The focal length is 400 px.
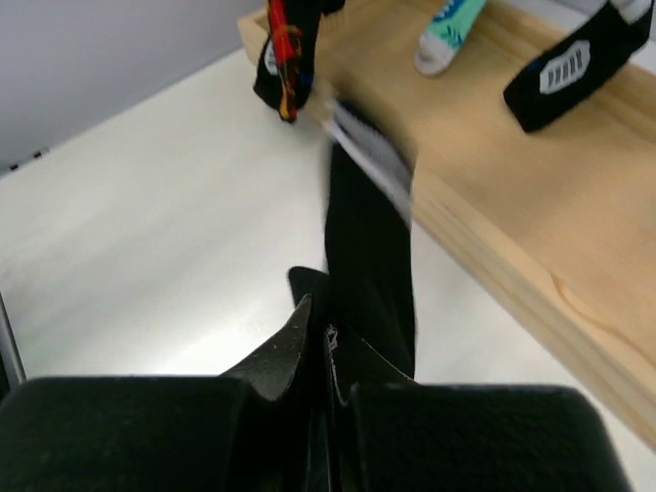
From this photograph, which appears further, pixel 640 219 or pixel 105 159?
pixel 105 159

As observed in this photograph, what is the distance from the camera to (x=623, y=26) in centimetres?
29.8

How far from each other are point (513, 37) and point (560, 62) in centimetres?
9.0

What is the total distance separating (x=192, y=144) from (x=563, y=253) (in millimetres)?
382

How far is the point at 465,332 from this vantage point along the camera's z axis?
0.301m

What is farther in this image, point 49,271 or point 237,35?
point 237,35

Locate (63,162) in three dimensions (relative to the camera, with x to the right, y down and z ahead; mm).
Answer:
(-304, -100, 456)

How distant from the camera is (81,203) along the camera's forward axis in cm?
41.8

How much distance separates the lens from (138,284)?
1.172ft

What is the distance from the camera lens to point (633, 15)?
275 millimetres

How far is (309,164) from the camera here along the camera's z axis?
408mm

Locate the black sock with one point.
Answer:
(369, 246)

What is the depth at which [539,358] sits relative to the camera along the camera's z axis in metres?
0.285

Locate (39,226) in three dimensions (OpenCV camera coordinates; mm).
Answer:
(-296, -24, 408)

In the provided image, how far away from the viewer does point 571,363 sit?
271 mm

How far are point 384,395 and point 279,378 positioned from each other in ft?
0.154

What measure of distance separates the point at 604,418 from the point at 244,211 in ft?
1.066

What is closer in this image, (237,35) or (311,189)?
(311,189)
